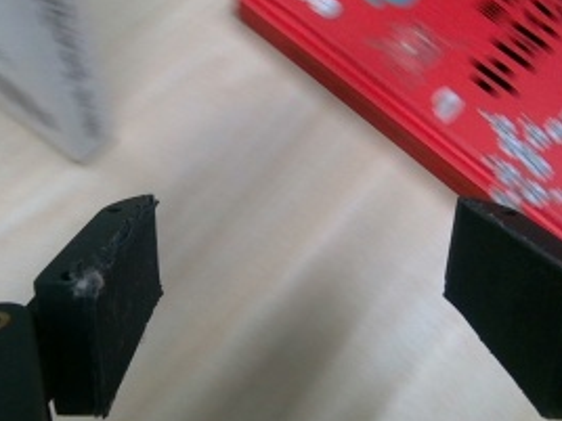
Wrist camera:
Q: please estimate depth for point (372,327)
A: 145 mm.
Q: What depth does the camera see point (292,19) at?
A: 164 mm.
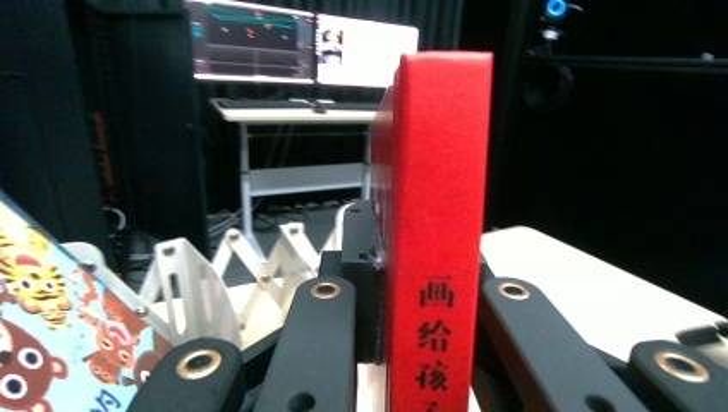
Q: please estimate depth for point (289,189)
A: 2201 mm.
Q: What depth does the camera see point (258,141) at?
A: 2146 mm.
